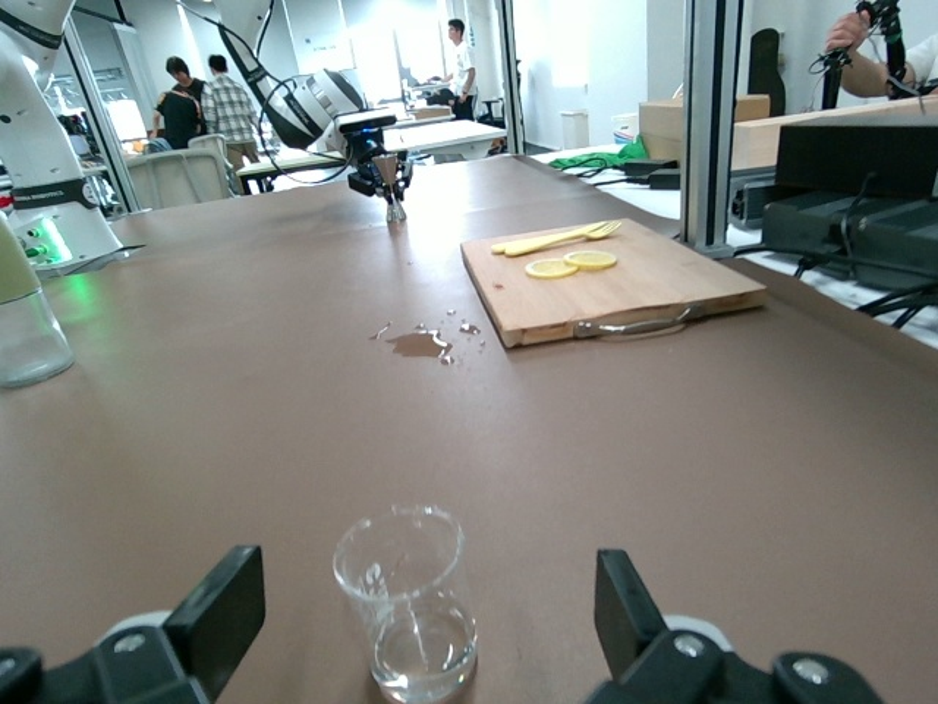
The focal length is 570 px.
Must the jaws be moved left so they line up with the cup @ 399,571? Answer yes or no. yes
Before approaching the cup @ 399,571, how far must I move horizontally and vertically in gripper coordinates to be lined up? left by 2.3 cm, down by 5.5 cm
